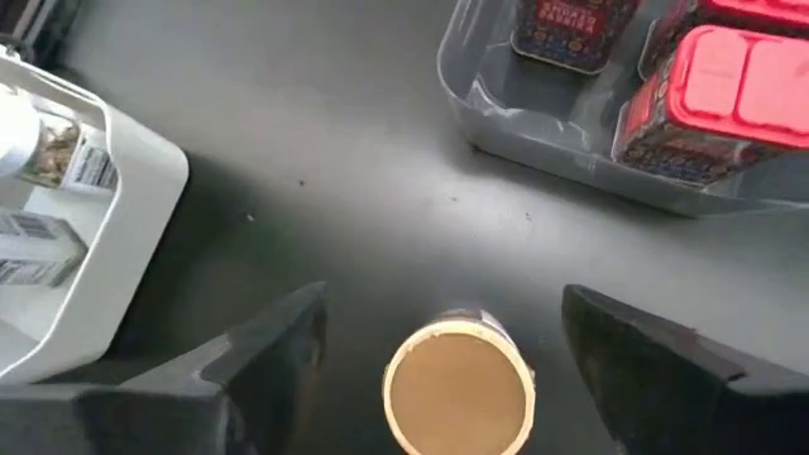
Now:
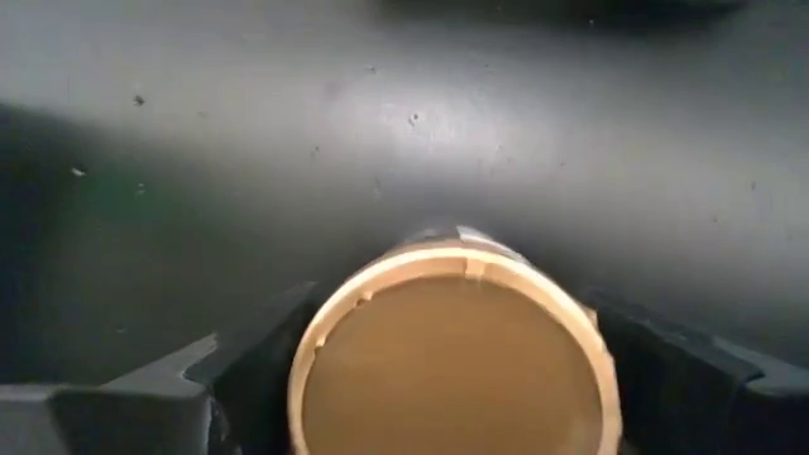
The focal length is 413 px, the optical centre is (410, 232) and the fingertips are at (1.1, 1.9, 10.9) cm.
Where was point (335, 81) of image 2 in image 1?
[429, 201]
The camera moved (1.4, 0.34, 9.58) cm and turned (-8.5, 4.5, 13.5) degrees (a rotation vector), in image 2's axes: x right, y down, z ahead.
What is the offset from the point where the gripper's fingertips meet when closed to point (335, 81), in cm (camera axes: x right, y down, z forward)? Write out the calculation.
Same point in image 1: (429, 201)
Lens distortion: small
With the camera's turn undone = (429, 201) rotated by (8.5, -4.5, -13.5) degrees = (382, 139)
Parallax in y = 139 - 81 = 58 px
Pixels from centre = 139 - 232 = -93 px
Depth = (focal length · move down - pixels from centre · move ahead) / parallax = (413 · 0.34 - (-93) · 9.58) / 58 = (140.42 - (-890.94)) / 58 = 1031.36 / 58 = 17.8 cm
Right of the camera = (x - centre x) · depth / focal length = (335 - 410) · 17.8 / 413 = -3.2 cm
Down from the camera = (y - centre y) · depth / focal length = (81 - 232) · 17.8 / 413 = -6.5 cm
From the fingertips = (right, down, depth) - fingertips = (-3.2, -6.5, 17.8) - (1.1, 1.9, 10.9) = (-4.3, -8.4, 6.9) cm
Between the fingers? no
